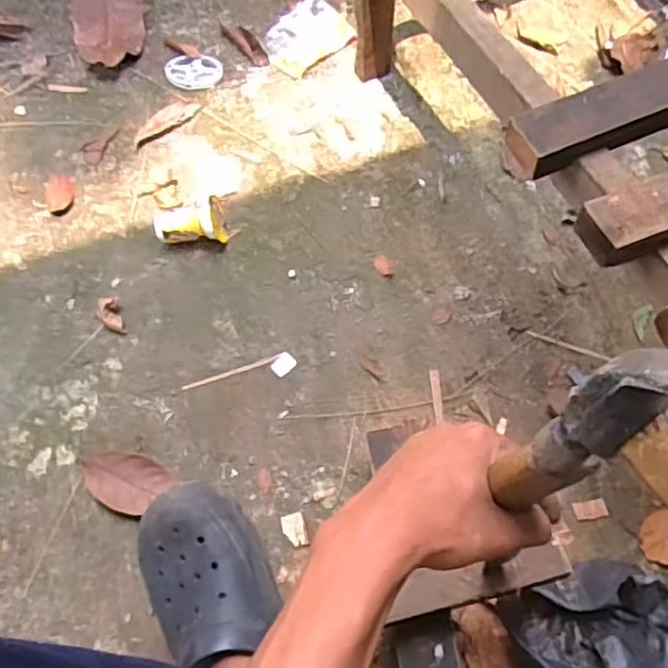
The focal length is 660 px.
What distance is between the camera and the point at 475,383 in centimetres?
88.9

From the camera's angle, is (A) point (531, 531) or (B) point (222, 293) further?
(B) point (222, 293)

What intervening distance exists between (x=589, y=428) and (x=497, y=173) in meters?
0.824

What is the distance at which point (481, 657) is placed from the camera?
743 mm

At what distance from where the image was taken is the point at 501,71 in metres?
0.758

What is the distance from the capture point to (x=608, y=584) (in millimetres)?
711

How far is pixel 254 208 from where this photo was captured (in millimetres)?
1028

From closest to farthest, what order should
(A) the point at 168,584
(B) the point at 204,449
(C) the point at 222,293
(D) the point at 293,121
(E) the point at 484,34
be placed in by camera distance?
(A) the point at 168,584 < (E) the point at 484,34 < (B) the point at 204,449 < (C) the point at 222,293 < (D) the point at 293,121

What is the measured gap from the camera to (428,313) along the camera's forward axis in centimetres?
94.1

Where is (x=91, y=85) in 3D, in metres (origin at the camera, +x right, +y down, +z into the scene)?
(-0.421, -0.432, 1.155)

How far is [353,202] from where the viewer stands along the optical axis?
102.4 cm

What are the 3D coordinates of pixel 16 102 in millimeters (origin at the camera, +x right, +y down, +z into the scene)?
(-548, -400, 1145)

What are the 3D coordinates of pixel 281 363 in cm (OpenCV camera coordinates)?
(-7.2, 4.1, 91.5)

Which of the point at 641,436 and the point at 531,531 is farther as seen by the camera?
the point at 531,531

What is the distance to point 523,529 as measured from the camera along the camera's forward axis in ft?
1.211

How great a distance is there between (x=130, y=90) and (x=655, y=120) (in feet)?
2.760

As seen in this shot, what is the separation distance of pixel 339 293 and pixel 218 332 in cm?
18.1

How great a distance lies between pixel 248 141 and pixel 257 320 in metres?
0.336

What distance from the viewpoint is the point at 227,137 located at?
3.600ft

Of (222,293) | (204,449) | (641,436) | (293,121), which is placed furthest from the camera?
(293,121)

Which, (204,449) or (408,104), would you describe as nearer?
(204,449)

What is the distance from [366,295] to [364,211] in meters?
0.146

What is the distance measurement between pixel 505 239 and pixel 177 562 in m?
0.652
